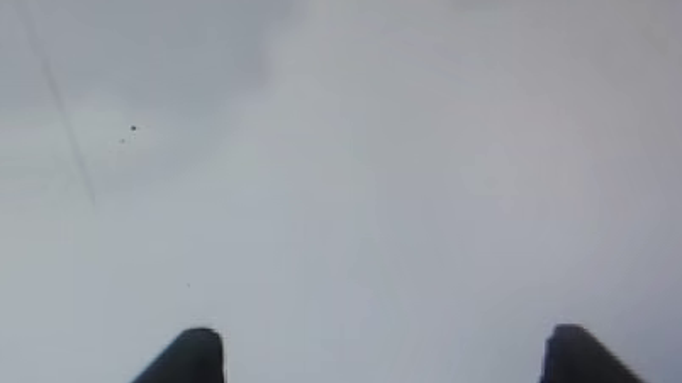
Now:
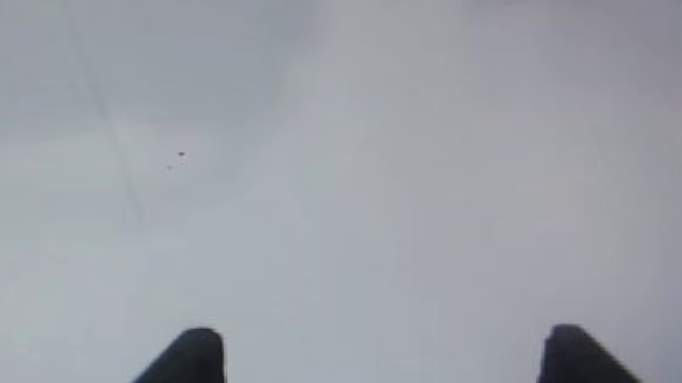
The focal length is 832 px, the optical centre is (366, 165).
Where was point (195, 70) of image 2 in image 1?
[150, 44]
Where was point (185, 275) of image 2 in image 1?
[142, 256]
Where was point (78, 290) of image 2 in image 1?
[30, 272]
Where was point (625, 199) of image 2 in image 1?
[589, 176]
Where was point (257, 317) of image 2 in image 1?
[216, 299]
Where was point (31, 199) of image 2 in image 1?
out of view
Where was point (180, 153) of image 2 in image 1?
[135, 130]
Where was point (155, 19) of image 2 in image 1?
out of view
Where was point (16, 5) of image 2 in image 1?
out of view
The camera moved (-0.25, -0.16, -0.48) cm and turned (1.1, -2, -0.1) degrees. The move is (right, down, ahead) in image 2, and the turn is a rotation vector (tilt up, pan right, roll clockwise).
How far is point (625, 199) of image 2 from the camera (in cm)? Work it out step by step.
Same point in image 1: (589, 176)
Lens distortion: small
Corrected for the turn = (589, 176) rotated by (-1.1, 2, 0.1) degrees = (621, 193)
Shift in y = 193 - 199 = -6 px, too small to triangulate
Depth ≈ 24.9 cm
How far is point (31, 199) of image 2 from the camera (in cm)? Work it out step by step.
Same point in image 1: out of view, so can't triangulate
Depth ≈ 23.7 cm
